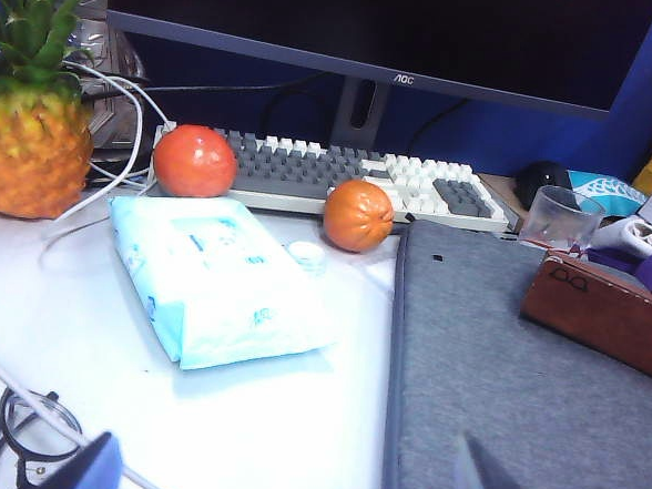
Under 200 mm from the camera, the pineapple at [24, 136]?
No
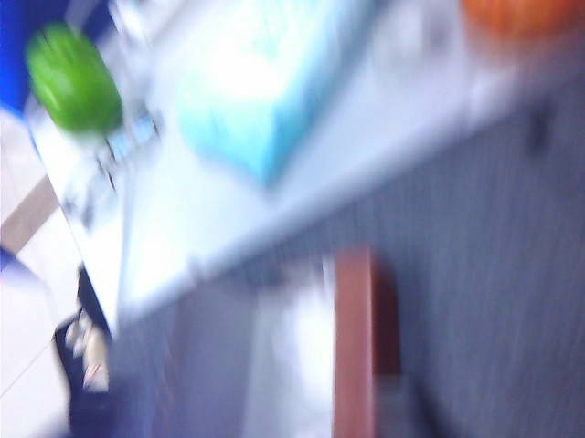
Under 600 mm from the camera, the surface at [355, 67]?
Yes
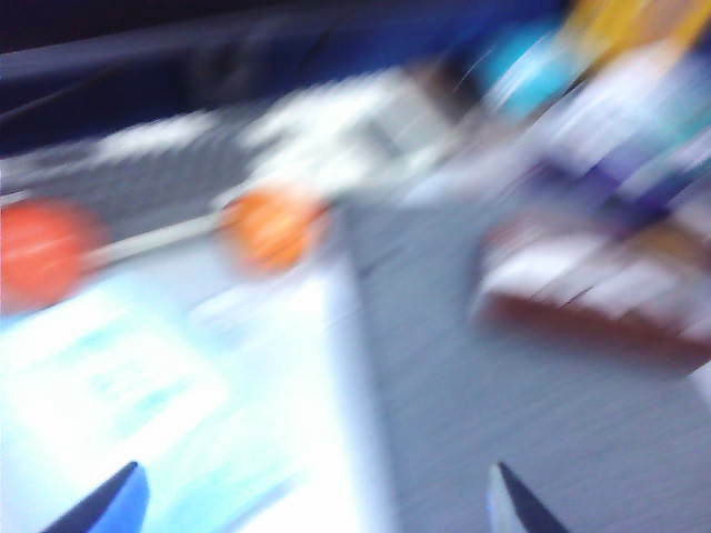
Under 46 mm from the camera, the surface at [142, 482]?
No
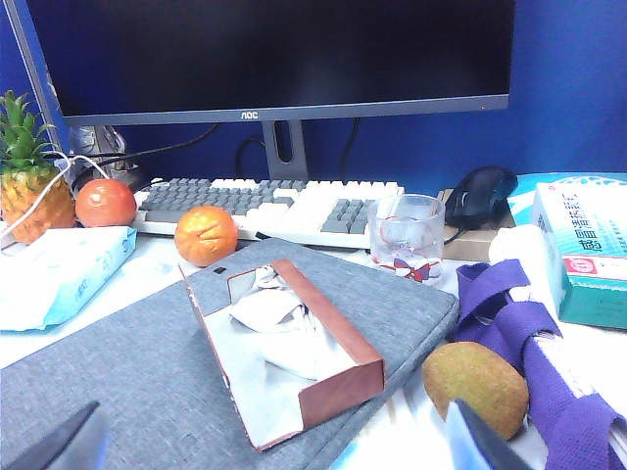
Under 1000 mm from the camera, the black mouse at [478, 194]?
Yes
